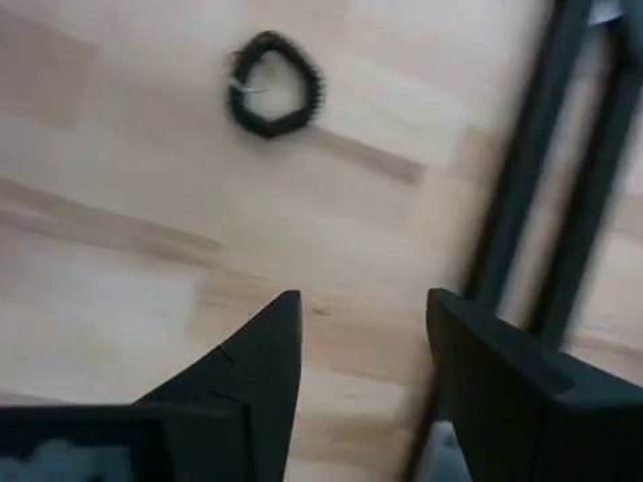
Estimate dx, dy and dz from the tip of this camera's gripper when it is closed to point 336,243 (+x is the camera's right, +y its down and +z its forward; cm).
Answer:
(-0.4, -1.7, 14.2)

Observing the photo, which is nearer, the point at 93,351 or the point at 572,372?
the point at 572,372

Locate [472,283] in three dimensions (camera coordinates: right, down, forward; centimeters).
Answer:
(9.5, 2.6, 27.1)

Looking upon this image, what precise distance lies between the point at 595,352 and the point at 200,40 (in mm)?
321

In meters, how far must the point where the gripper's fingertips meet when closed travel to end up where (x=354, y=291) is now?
0.148

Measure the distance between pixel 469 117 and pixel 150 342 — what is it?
22.3cm

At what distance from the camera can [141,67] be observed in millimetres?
217

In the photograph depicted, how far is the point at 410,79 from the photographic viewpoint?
0.250 metres

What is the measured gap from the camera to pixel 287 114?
0.772 ft

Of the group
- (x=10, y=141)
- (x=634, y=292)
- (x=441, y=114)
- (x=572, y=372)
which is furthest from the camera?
(x=634, y=292)

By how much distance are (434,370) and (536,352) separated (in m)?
0.215

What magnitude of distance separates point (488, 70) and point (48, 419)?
0.282m

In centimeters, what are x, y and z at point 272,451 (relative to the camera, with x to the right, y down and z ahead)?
(-0.8, 3.6, 7.4)

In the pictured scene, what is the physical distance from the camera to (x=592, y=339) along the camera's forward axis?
0.297 meters

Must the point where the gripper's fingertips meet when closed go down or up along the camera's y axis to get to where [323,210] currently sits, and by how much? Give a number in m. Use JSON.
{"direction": "up", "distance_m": 0.035}

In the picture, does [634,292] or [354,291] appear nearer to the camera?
[354,291]

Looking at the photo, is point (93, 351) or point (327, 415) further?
point (327, 415)

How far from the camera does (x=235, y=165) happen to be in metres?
0.233

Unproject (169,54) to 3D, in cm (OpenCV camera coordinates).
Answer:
(-7.7, -9.4, 21.9)

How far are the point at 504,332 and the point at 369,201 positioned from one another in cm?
17.7

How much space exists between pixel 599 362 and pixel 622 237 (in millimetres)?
89

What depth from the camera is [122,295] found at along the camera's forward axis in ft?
0.745

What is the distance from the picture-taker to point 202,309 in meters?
0.237

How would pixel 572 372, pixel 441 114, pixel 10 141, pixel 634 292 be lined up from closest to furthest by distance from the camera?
1. pixel 572 372
2. pixel 10 141
3. pixel 441 114
4. pixel 634 292

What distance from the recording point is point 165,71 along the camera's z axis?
0.220 m

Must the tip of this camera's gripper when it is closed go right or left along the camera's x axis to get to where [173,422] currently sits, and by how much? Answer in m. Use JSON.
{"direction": "left", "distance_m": 0.025}

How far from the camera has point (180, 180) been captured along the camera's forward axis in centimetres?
22.7
